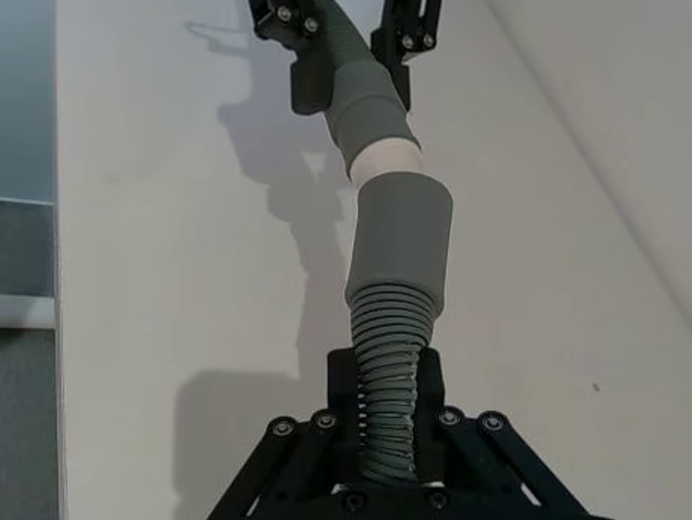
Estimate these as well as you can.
**Question:** Of the two, point (297, 312) and point (213, 117), which one is farther back?
**Answer:** point (213, 117)

**Question:** What is the depth separation between point (173, 489) and point (432, 143), the farther of the two?
**Answer:** 8.2 inches

**Question:** Could you check which is nearer to the camera, point (101, 453) or point (637, 387)?
**Answer:** point (101, 453)

**Question:** How much distance separates the camera from point (334, 297)?
**Answer:** 12.8 inches

**Question:** How far apart are point (334, 297) and point (213, 117) in real space, point to point?
**Answer:** 5.7 inches

